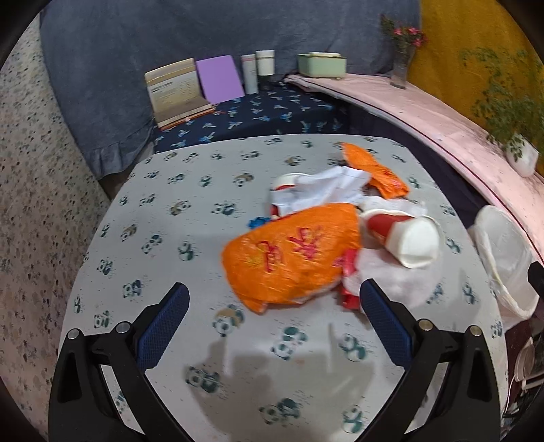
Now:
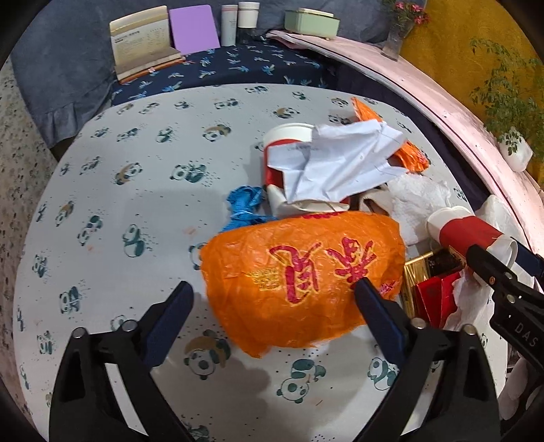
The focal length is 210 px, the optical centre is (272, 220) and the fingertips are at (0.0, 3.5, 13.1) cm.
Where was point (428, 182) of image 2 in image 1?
[405, 203]
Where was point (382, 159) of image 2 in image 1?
[352, 192]
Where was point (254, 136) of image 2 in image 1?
[270, 181]
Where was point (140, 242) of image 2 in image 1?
[191, 252]
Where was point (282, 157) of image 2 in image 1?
[280, 198]
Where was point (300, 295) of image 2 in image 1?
[272, 267]
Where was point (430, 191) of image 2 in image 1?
[405, 210]
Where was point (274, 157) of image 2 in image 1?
[276, 197]
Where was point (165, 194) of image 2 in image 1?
[208, 223]
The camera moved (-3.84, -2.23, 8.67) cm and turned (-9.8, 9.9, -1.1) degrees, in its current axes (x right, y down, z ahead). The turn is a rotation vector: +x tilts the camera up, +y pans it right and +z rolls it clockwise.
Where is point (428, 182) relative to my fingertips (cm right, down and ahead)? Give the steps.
In image 1: (405, 203)
Lens distortion: too large to triangulate
Depth ~ 19.8 cm
Right of the camera ~ 18.7 cm
Down from the camera ~ -4.6 cm
Offset = (right, down, depth) - fingertips = (18.7, -4.6, 19.8) - (0.0, 3.5, 13.1) = (18.7, -8.1, 6.7) cm
Between the fingers? no
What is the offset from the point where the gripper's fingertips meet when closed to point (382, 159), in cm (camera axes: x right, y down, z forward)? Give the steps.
In image 1: (352, 192)
Lens distortion: too large to triangulate
Depth ~ 14.7 cm
Right of the camera ~ 8.8 cm
Down from the camera ~ -4.9 cm
Offset = (right, down, depth) - fingertips = (8.8, -4.9, 14.7) - (0.0, 3.5, 13.1) = (8.8, -8.4, 1.6) cm
Between the fingers? no
